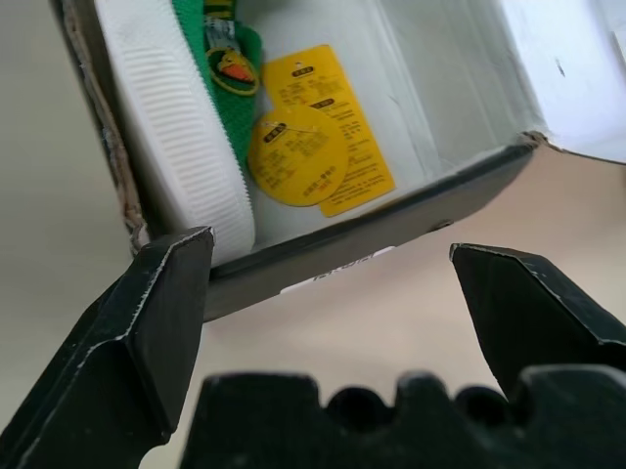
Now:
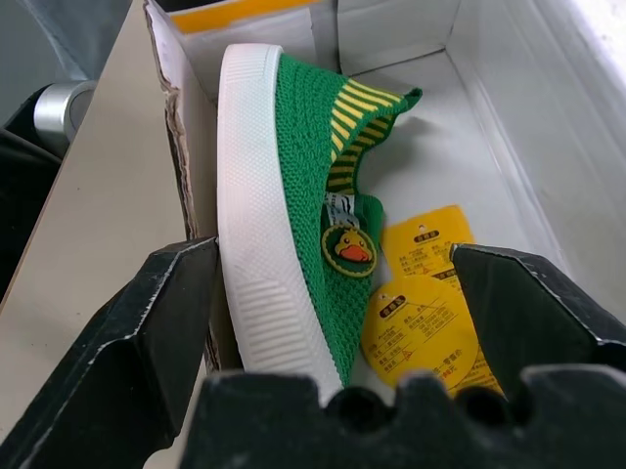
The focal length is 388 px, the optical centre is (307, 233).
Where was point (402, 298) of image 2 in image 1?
[283, 125]
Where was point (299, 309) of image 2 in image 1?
[189, 77]
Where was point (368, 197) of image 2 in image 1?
[247, 29]
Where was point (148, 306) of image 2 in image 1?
on the gripper
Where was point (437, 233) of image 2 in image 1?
[312, 68]
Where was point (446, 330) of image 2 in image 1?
[322, 151]
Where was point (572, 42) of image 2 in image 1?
out of view
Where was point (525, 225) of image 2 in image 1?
[385, 63]
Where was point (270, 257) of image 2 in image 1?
[155, 28]
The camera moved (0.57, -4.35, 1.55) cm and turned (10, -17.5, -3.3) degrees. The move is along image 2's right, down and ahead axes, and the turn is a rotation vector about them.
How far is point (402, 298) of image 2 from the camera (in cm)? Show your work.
In image 1: (283, 125)
Lens distortion: small
Corrected for the turn = (283, 125) rotated by (-10, 17.5, 3.3) degrees = (407, 196)
Disparity in y = 196 - 298 = -102 px
Pixels from centre = 196 - 233 = -37 px
Depth = (focal length * move down - pixels from centre * move ahead) / disparity = (388 * (-4.35) - (-37) * 1.55) / (-102) = (-1687.8 - (-57.35)) / (-102) = -1630.45 / (-102) = 16.0 cm
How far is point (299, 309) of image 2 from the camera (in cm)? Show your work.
In image 1: (189, 77)
Lens distortion: small
Corrected for the turn = (189, 77) rotated by (-10, 17.5, 3.3) degrees = (320, 153)
Disparity in y = 153 - 309 = -156 px
Pixels from centre = 153 - 233 = -80 px
Depth = (focal length * move down - pixels from centre * move ahead) / disparity = (388 * (-4.35) - (-80) * 1.55) / (-156) = (-1687.8 - (-124)) / (-156) = -1563.8 / (-156) = 10.0 cm
